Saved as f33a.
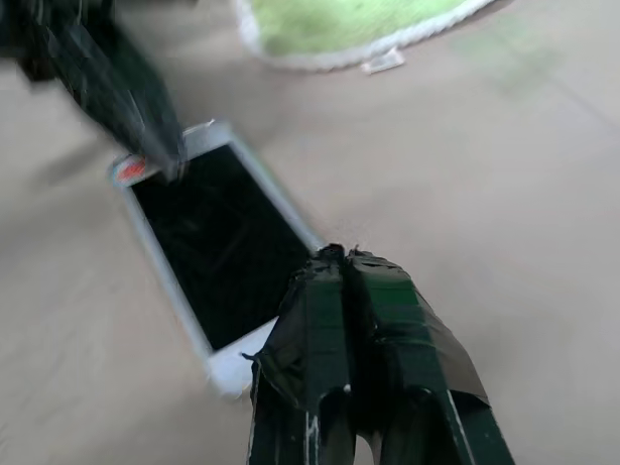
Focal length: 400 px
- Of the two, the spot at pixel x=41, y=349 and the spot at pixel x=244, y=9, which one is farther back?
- The spot at pixel x=244, y=9 sits farther back.
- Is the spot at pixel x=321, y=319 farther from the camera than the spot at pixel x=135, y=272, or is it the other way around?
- The spot at pixel x=135, y=272 is further away.
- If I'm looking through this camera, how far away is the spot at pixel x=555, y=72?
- That's 21.7 cm.
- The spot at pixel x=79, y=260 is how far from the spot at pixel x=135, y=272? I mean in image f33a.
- I get 2.4 cm.
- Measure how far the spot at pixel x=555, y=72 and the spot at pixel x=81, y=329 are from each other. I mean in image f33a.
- It's about 26.0 cm.
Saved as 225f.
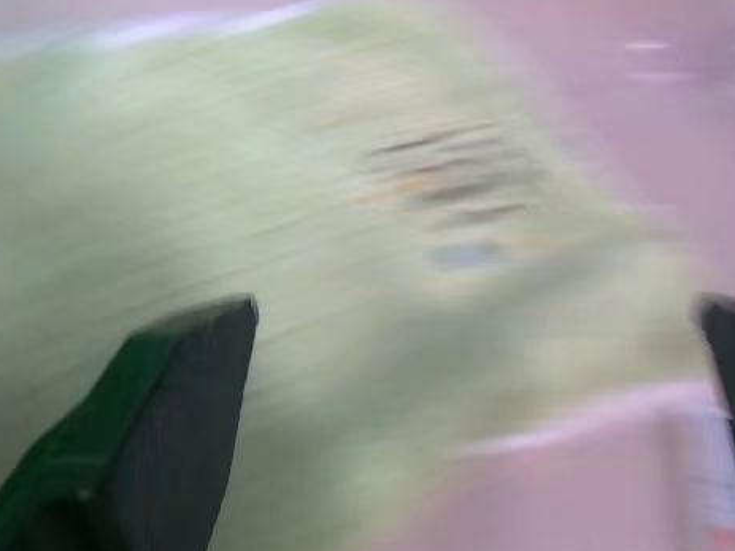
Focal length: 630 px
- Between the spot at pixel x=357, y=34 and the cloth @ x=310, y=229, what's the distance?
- 11.3 cm
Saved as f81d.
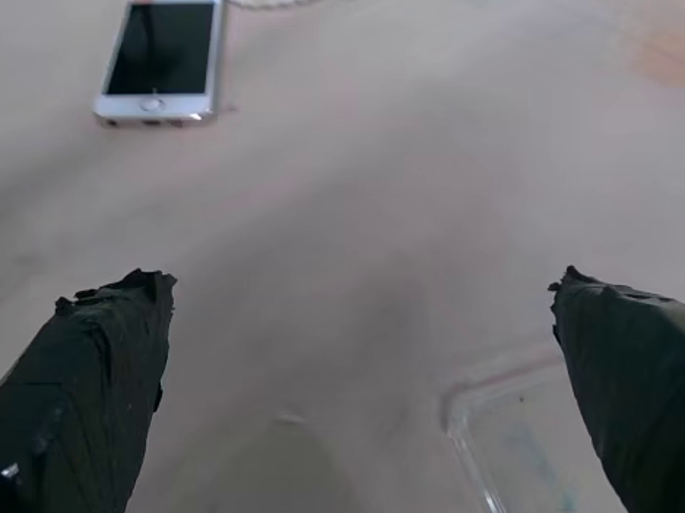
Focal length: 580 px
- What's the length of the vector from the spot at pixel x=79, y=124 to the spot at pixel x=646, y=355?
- Around 24.9 cm.
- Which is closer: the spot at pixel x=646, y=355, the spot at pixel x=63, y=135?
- That's the spot at pixel x=646, y=355.
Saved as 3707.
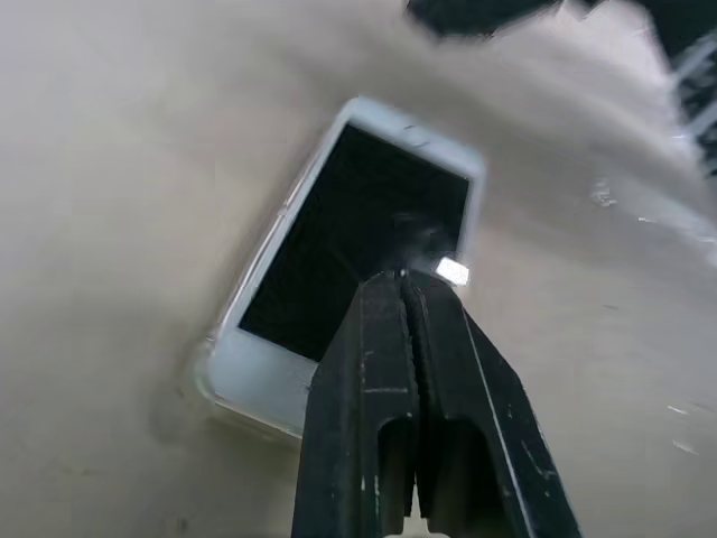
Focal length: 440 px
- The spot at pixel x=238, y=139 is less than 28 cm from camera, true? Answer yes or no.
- yes
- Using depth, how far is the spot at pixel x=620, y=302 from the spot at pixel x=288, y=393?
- Just about 12.9 cm.
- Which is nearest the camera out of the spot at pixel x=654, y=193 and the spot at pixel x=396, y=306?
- The spot at pixel x=396, y=306 is closest.
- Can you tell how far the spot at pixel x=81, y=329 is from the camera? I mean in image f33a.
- Approximately 14.2 cm.
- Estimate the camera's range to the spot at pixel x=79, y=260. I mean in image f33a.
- About 15.7 cm from the camera.
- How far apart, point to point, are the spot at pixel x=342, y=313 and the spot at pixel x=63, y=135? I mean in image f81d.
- roughly 15.5 cm
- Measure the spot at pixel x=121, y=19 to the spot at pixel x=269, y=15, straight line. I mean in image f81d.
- Estimated: 8.0 cm.
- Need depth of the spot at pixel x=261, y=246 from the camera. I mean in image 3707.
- Looks like 12.1 cm.
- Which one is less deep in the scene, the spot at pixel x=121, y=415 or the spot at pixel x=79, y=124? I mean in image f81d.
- The spot at pixel x=121, y=415 is closer to the camera.
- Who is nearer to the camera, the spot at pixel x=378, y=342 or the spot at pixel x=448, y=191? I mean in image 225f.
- The spot at pixel x=378, y=342 is in front.
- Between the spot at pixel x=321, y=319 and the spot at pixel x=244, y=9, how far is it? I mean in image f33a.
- They're about 23.7 cm apart.
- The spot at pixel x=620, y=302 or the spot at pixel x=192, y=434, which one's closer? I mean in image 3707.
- It's the spot at pixel x=192, y=434.
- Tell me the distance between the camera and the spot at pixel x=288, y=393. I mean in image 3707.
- 10.0 cm from the camera.
